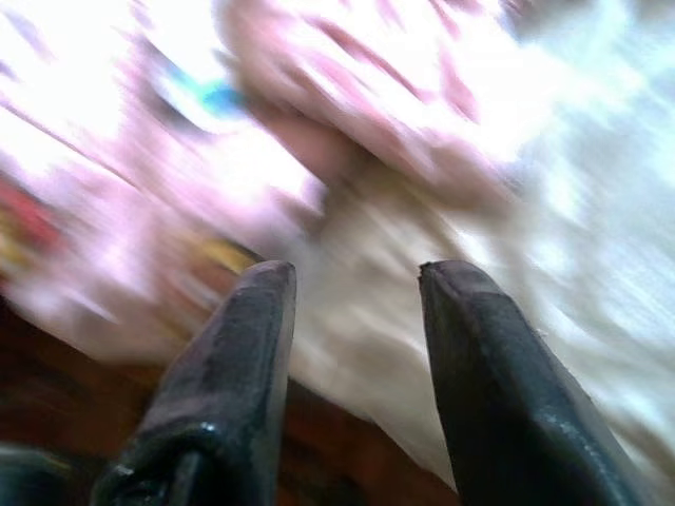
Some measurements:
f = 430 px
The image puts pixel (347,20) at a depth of 9 in.
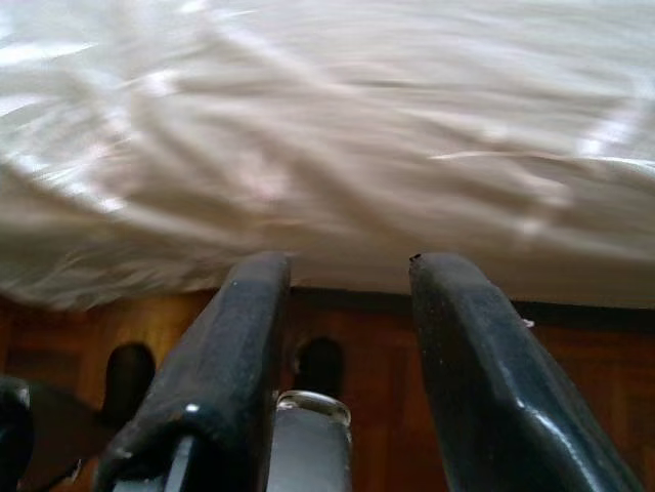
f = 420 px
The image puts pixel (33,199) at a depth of 11 in.
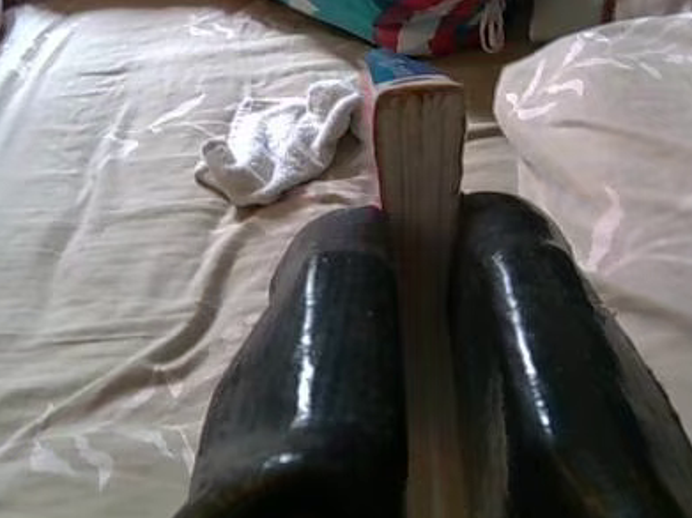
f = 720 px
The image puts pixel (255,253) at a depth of 24 in.
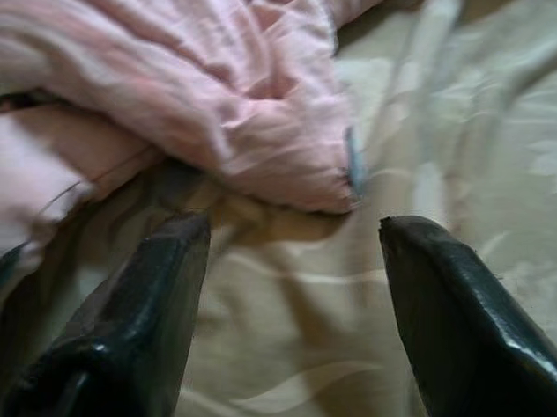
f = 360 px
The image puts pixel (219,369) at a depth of 6 in.
